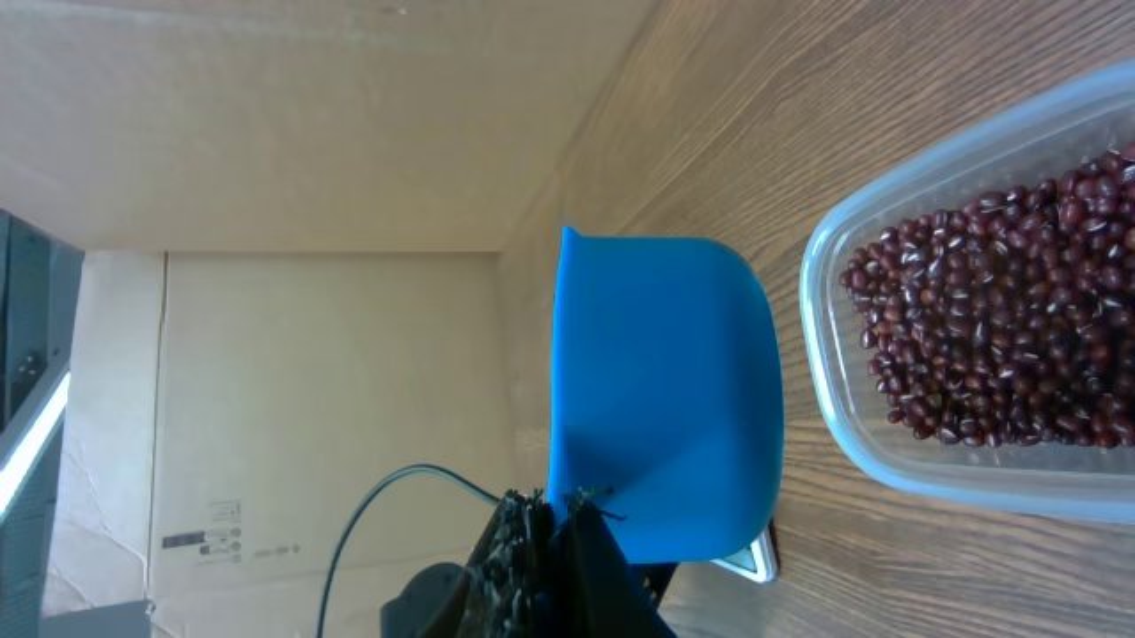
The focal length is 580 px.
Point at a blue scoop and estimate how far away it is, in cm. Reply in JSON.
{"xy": [667, 392], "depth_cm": 10.1}
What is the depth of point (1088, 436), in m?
0.188
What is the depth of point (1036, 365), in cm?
19.8
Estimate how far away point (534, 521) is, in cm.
8.0
